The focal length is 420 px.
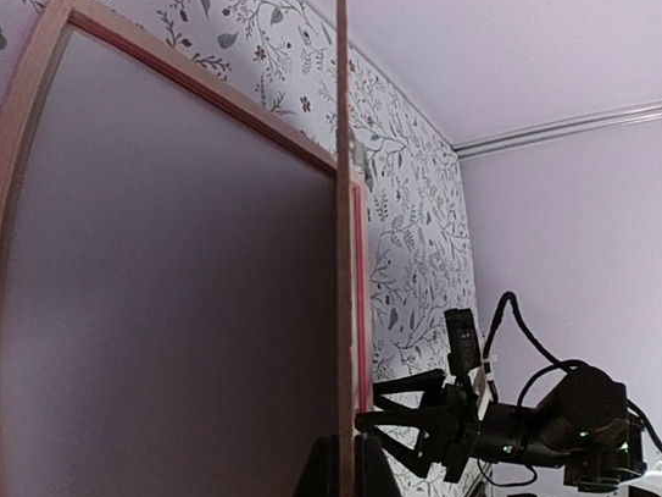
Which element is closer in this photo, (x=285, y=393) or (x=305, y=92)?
(x=285, y=393)

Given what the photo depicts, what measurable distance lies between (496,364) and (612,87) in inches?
25.36

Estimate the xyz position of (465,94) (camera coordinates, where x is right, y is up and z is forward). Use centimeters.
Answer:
(24.4, 28.1, 69.8)

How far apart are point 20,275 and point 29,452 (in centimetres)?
8.2

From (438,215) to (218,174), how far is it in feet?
1.611

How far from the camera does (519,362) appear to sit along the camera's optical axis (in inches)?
32.45

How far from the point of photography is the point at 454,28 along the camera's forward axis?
50.4 cm

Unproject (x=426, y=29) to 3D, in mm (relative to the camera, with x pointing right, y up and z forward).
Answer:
(128, 299, 505)

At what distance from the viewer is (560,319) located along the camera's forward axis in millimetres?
796

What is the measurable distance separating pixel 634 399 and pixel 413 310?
1.976ft

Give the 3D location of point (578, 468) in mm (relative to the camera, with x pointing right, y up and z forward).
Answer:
(226, -204, 299)

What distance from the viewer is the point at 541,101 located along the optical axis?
28.64 inches

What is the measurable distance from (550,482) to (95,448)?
945mm

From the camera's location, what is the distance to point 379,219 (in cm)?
48.5

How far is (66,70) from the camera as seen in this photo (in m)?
0.181

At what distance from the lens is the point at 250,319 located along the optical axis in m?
0.287

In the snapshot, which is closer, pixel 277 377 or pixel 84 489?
pixel 84 489

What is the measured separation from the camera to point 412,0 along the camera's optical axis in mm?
446

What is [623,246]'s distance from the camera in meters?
0.740

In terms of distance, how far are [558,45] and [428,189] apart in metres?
0.328

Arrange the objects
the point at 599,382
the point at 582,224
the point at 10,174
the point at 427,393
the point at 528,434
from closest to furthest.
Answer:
the point at 10,174
the point at 599,382
the point at 528,434
the point at 427,393
the point at 582,224

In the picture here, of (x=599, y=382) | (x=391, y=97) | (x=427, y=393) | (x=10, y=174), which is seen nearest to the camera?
(x=10, y=174)

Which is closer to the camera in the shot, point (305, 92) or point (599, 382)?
point (599, 382)
